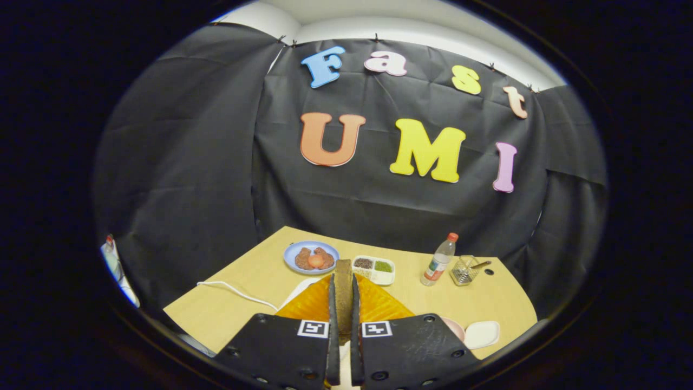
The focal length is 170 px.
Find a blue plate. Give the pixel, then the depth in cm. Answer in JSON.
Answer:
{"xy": [292, 250], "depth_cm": 61.5}

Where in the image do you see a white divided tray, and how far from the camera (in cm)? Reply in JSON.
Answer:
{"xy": [373, 270], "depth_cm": 57.2}

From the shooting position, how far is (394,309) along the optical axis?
0.249 ft

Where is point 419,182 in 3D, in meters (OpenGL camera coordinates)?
(0.333, 0.096, -0.806)

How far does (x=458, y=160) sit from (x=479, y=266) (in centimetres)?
59.3

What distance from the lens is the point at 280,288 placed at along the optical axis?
0.414m

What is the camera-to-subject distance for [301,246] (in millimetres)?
655

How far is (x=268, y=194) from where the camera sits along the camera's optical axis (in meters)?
0.869

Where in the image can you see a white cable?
[233, 291]

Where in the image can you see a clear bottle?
(439, 261)

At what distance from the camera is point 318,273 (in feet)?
1.667

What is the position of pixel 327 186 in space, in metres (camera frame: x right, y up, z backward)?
(-0.118, 0.072, -0.854)

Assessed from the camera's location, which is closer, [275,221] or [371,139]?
[371,139]

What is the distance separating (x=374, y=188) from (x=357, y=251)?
34.7 cm

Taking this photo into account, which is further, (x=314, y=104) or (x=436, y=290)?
(x=314, y=104)

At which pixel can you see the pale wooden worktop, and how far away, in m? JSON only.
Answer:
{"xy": [260, 276], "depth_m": 0.440}

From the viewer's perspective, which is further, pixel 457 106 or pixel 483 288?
pixel 457 106

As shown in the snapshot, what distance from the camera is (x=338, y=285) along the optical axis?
0.108m

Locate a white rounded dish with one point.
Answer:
[482, 333]

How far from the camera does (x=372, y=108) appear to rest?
752 mm

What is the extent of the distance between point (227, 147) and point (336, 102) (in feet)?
1.940

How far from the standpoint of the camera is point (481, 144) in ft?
2.245

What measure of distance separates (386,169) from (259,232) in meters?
0.830
